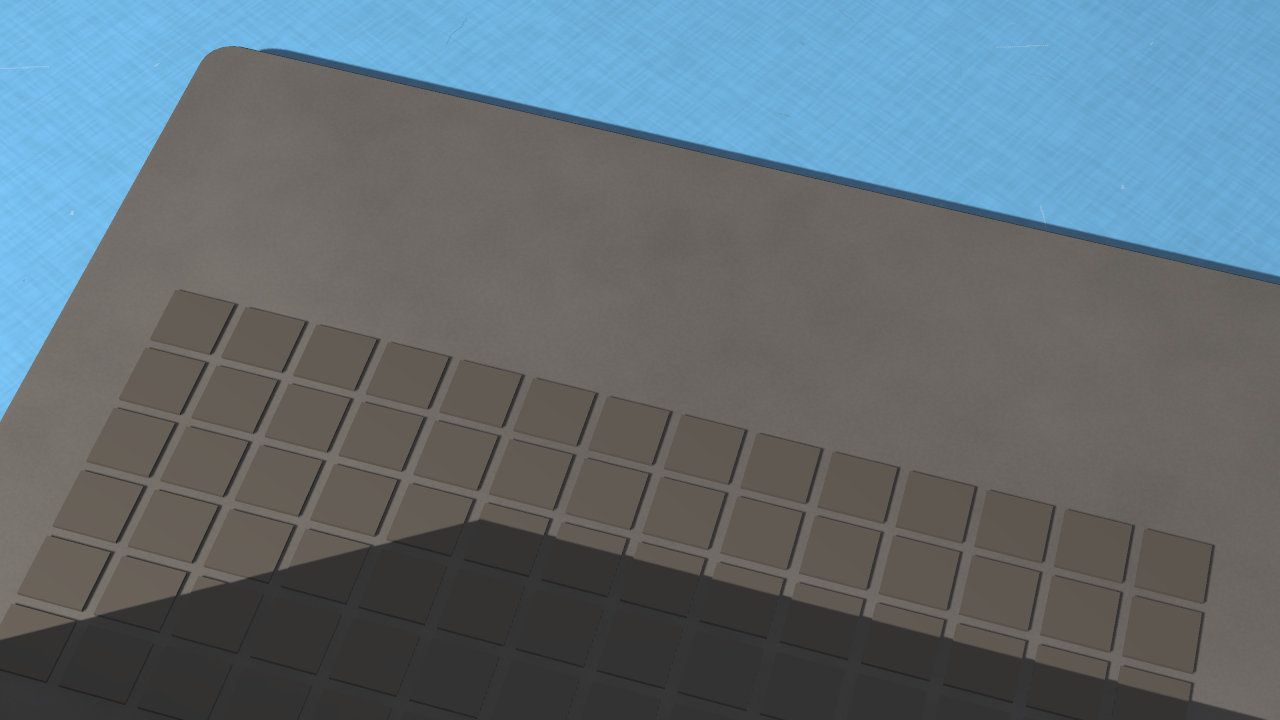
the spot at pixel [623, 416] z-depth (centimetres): 53.4
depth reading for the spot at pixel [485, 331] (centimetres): 55.0
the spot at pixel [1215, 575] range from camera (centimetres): 51.3
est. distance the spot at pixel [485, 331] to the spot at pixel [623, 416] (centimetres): 4.4
